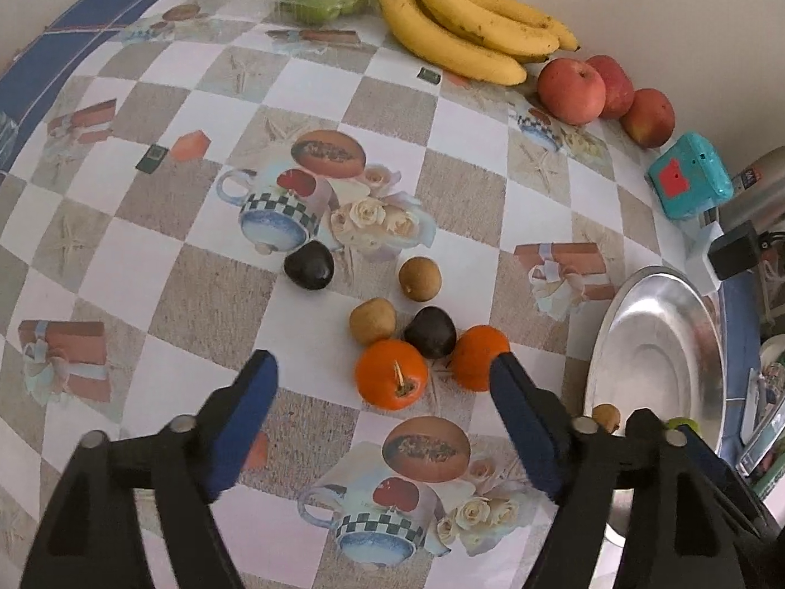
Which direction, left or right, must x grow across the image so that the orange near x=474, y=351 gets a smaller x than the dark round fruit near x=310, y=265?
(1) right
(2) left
2
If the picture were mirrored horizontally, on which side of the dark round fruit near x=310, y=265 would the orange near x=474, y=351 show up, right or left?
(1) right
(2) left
2
